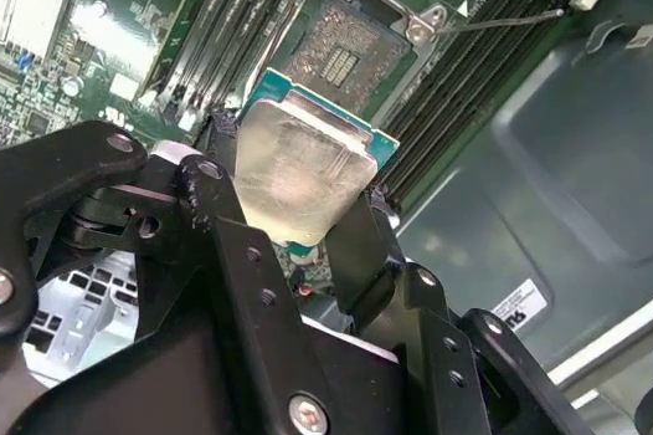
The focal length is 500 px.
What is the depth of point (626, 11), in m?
0.222
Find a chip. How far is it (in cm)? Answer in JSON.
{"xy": [306, 160], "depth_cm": 14.2}
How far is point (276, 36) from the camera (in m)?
0.251
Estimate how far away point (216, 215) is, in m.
0.098
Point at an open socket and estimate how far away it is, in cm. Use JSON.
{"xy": [355, 46], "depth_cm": 25.1}
